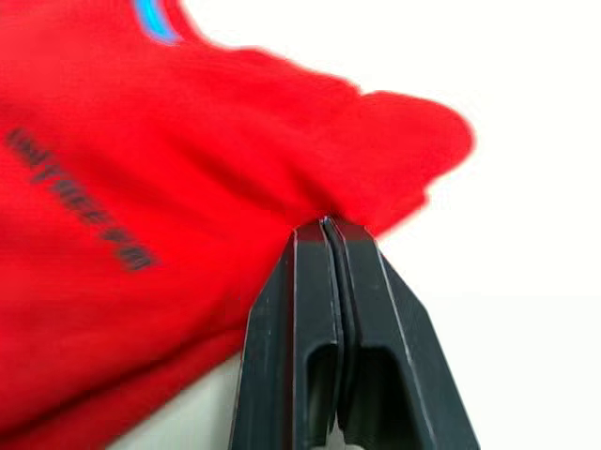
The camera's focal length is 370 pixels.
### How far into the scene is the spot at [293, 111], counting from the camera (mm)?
The camera sees the spot at [293, 111] at a depth of 124 millimeters.

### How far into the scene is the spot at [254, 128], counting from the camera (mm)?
The camera sees the spot at [254, 128] at a depth of 111 millimeters.

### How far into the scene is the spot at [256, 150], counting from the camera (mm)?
The camera sees the spot at [256, 150] at a depth of 107 millimeters.

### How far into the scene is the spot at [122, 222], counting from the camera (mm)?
The camera sees the spot at [122, 222] at a depth of 100 millimeters.

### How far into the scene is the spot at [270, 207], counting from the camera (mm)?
The camera sees the spot at [270, 207] at a depth of 103 millimeters.

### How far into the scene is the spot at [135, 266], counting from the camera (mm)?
The camera sees the spot at [135, 266] at a depth of 92 millimeters.

